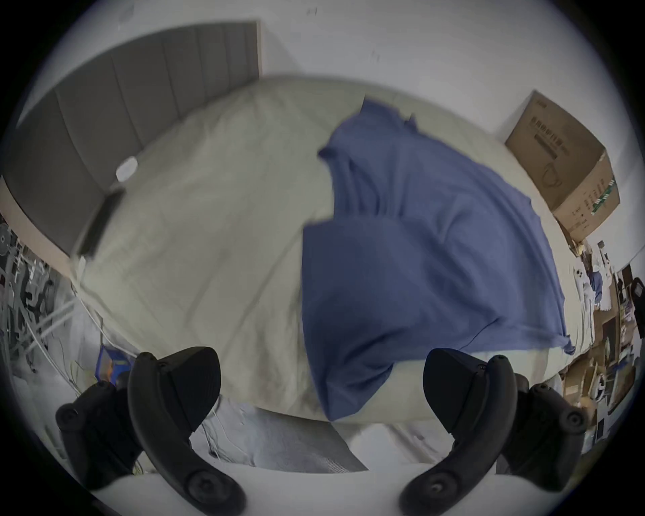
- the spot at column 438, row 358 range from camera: 71mm
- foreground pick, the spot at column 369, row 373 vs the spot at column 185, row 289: The spot at column 369, row 373
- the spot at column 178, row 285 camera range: 167mm
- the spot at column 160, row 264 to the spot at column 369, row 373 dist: 251mm
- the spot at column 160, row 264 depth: 175mm
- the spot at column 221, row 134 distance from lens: 309mm
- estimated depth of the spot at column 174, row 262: 178mm
